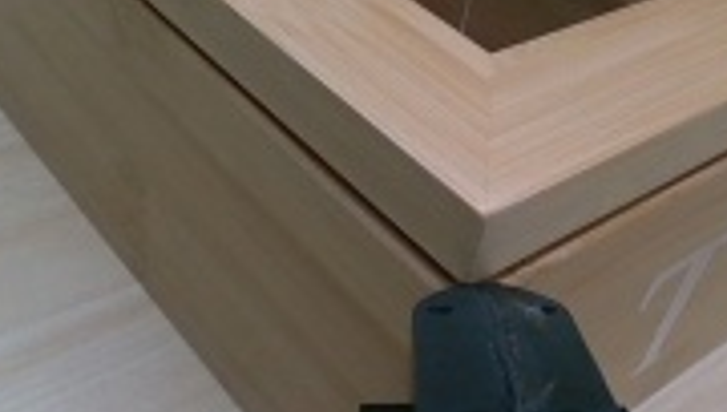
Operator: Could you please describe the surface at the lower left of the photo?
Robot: It is a pale, smooth surface with a faint wood-like grain.
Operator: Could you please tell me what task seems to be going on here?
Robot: A dark gripper seems to be positioned at the corner of a box, perhaps to open or handle its lid.
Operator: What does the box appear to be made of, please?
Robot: Light-coloured wood
Operator: If I'm looking through this camera, how far away is the box near (523, 94)? No need to be exact.
Robot: About 4 inches from the camera.
